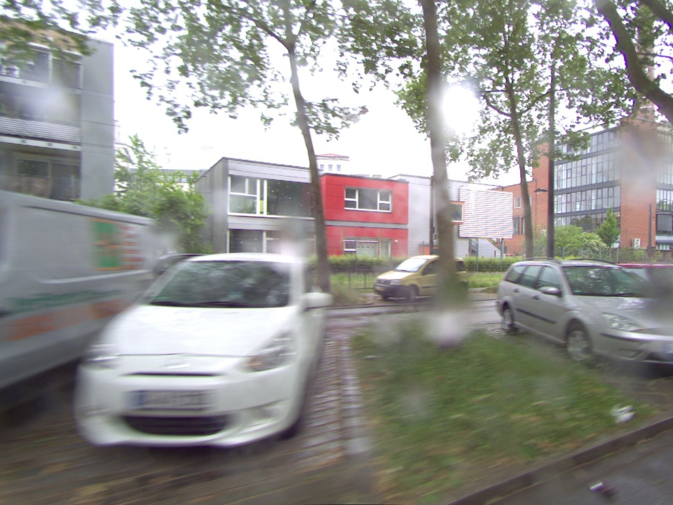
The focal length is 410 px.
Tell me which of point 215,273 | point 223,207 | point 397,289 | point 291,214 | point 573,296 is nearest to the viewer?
point 215,273

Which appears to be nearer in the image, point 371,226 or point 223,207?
point 223,207

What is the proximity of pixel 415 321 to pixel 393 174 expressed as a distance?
1027 inches

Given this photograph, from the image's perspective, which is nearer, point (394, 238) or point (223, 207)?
point (223, 207)

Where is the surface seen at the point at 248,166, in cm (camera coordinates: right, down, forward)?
(-605, -572, 2894)

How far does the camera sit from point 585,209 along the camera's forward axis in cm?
5188

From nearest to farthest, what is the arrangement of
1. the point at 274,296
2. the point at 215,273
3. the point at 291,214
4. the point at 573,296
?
the point at 215,273, the point at 274,296, the point at 573,296, the point at 291,214

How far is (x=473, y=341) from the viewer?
647cm

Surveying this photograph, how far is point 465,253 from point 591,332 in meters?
30.7

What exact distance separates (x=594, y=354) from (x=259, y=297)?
14.7 feet

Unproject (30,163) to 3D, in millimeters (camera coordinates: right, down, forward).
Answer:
(-15762, -4436, 22220)

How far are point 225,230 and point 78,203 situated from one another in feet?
27.2

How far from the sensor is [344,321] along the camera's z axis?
12600mm

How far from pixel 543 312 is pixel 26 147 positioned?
2394 centimetres

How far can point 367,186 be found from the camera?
30.8 metres

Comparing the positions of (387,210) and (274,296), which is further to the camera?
(387,210)

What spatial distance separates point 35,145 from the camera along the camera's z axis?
21.0m

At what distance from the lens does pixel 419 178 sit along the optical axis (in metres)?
33.2

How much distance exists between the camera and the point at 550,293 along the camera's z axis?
21.1 ft

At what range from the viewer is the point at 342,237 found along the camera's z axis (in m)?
30.1

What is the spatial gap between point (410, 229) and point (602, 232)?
20829mm

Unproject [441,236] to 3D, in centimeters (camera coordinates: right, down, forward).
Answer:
(148, -22, 575)

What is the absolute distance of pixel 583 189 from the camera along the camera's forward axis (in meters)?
52.7
